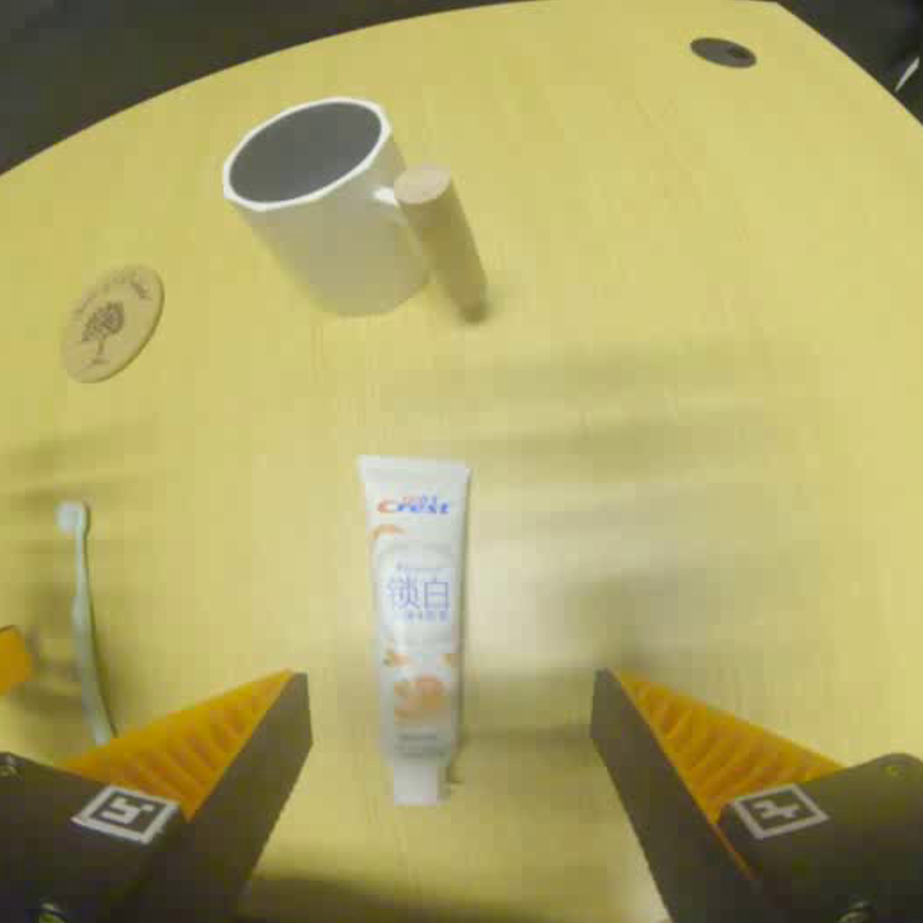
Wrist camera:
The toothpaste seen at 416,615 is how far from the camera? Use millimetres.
About 216 millimetres.
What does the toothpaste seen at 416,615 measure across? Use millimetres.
About 37 millimetres.
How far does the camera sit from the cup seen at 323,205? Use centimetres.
About 21.4 centimetres.
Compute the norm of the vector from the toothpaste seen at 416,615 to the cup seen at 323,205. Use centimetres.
About 19.2 centimetres.
